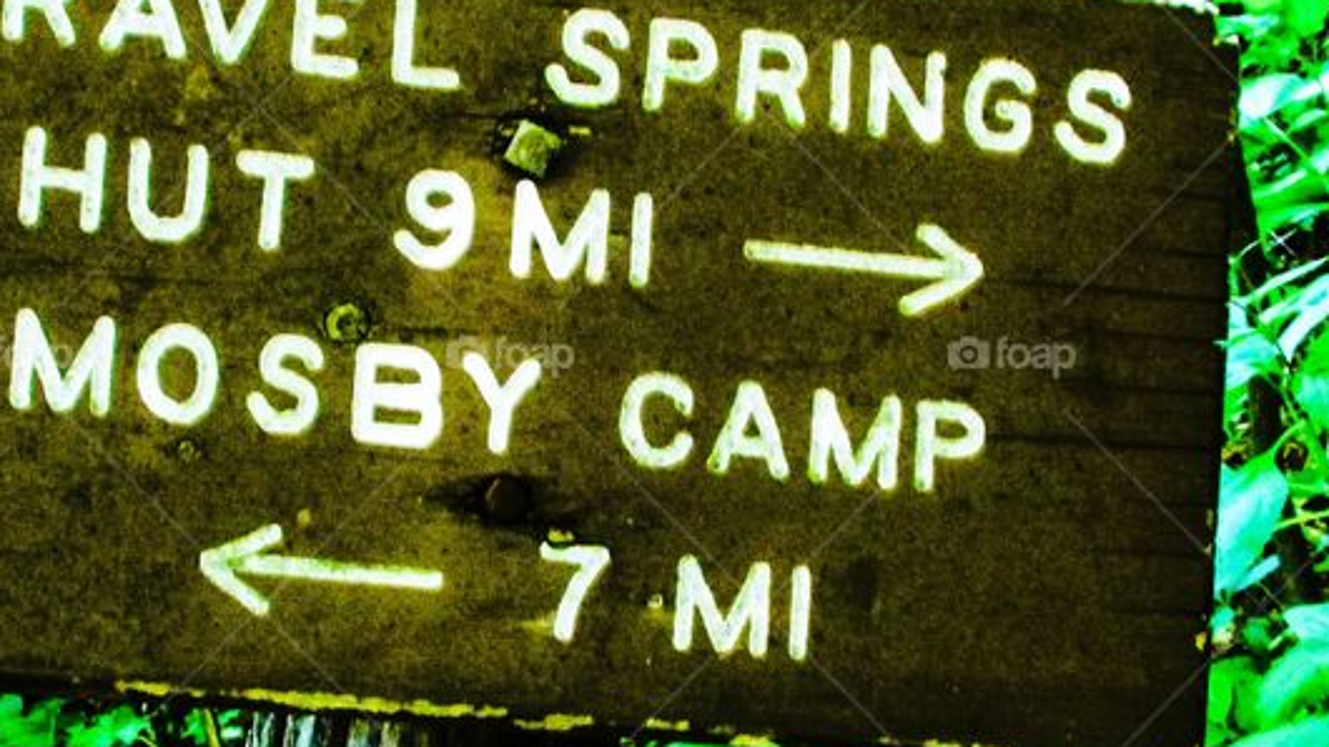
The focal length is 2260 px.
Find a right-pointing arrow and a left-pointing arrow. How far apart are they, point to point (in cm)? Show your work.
Right-pointing arrow: pixel (901, 266), depth: about 63.4 cm
Left-pointing arrow: pixel (302, 567), depth: about 60.6 cm
Offset in the image plane: about 18.5 cm
Depth offset = 63.4 - 60.6 = 2.8 cm
Total distance = sqrt(offset in the image plane^2 + depth offset^2) = sqrt(18.5^2 + 2.8^2) = 18.7 cm
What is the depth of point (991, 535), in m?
0.633
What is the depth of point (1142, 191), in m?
0.653
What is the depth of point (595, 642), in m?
0.615
